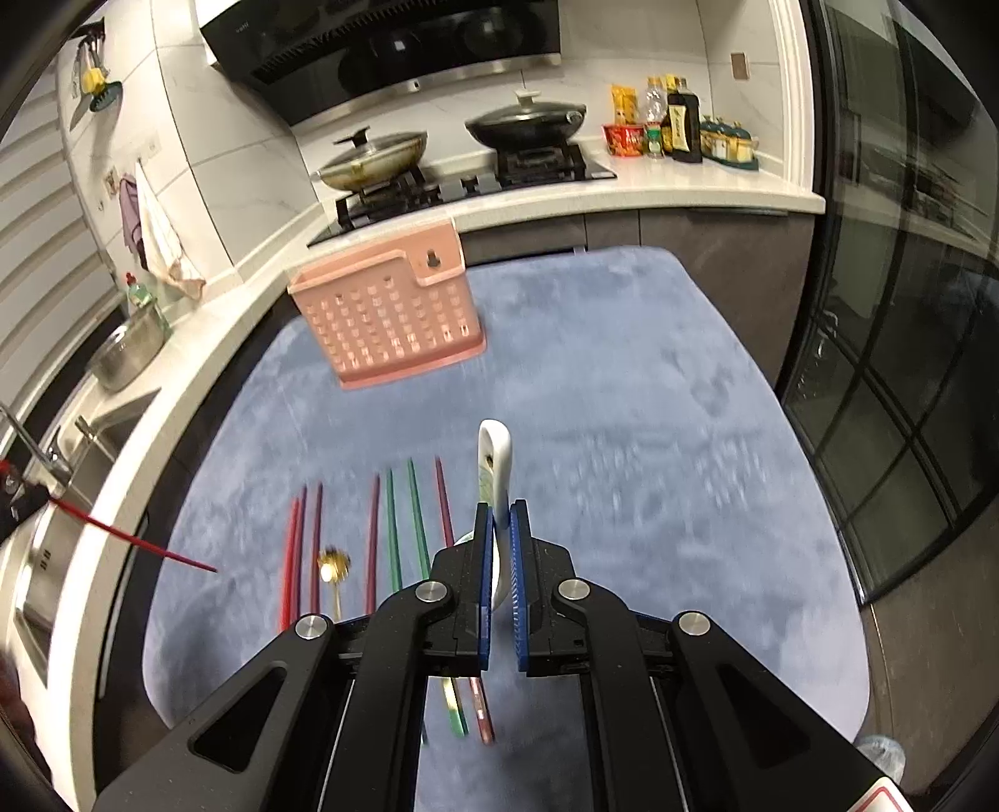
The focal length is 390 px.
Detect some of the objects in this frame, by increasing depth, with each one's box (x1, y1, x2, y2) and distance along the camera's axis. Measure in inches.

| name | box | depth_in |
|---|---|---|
| red chopstick | [435, 457, 495, 745] | 7.5 |
| green chopstick | [407, 458, 468, 737] | 7.6 |
| gold spoon | [317, 547, 350, 623] | 10.9 |
| pink plastic basket | [288, 221, 486, 389] | 14.9 |
| black wok with lid | [465, 90, 586, 152] | 27.8 |
| black wok with lid | [313, 127, 428, 192] | 29.8 |
| dark sauce bottle | [667, 77, 702, 163] | 30.5 |
| black gas stove | [308, 144, 616, 247] | 35.4 |

